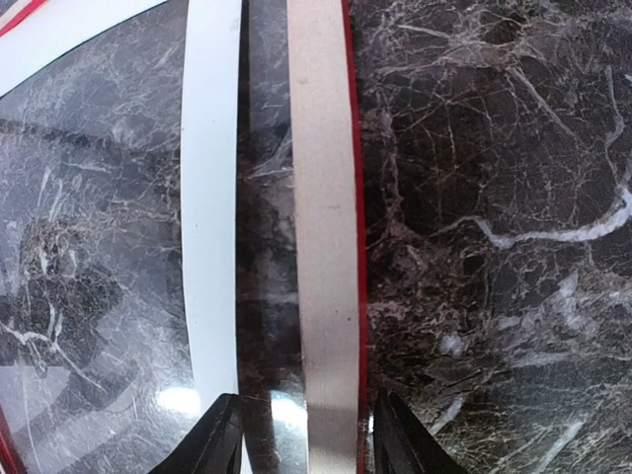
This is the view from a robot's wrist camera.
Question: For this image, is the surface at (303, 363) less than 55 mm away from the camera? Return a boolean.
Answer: false

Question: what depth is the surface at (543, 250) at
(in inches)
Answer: That's 3.5 in.

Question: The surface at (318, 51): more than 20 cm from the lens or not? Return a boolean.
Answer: false

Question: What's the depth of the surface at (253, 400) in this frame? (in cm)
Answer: It's roughly 11.6 cm from the lens.

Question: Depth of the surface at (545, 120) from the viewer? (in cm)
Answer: 8.5 cm, roughly.

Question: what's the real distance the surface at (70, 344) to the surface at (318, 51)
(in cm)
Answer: Looks like 18.1 cm.

